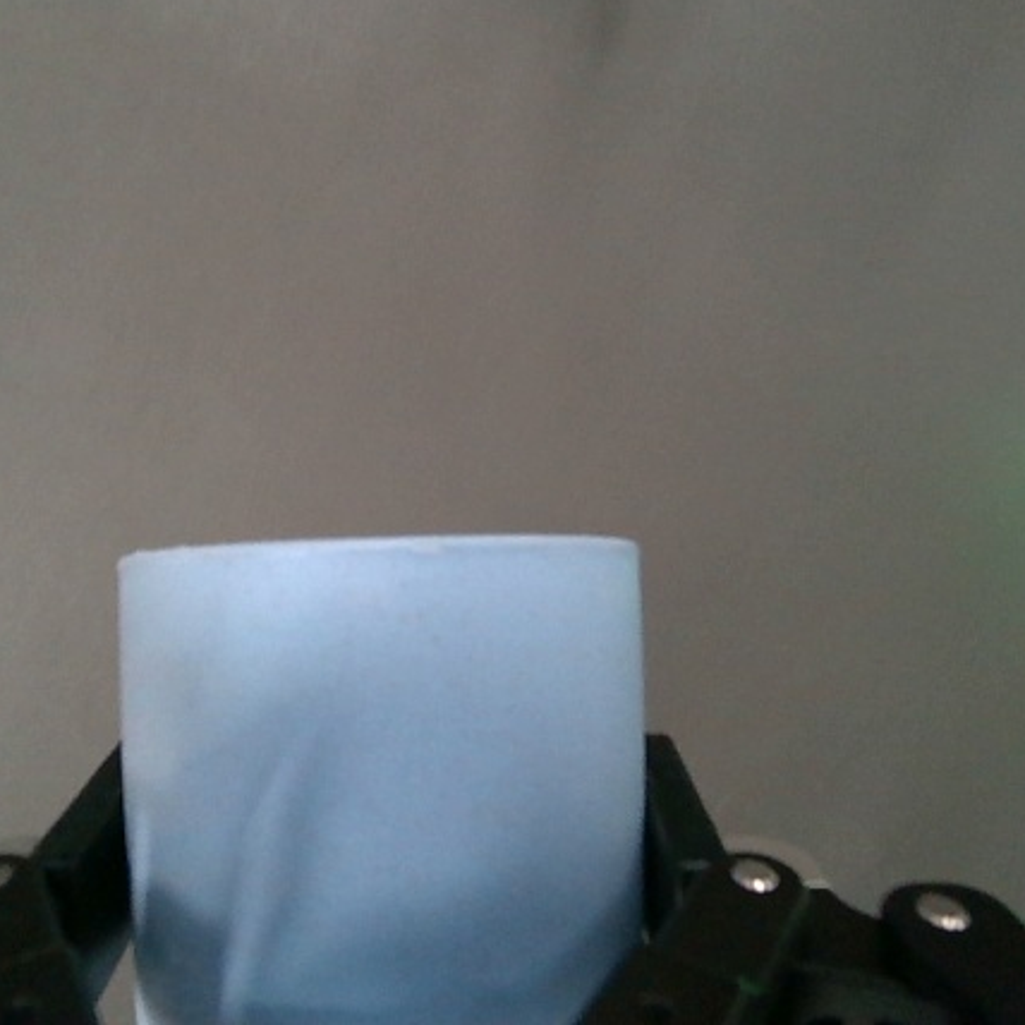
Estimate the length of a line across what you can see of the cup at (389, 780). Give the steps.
Real size ≈ 7.0 cm
Opposite edges: (125, 780), (643, 780)
Size in pixels = 643 − 125 = 518 px
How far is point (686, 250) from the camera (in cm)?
49.1
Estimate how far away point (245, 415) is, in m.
0.50
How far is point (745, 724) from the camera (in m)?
0.55
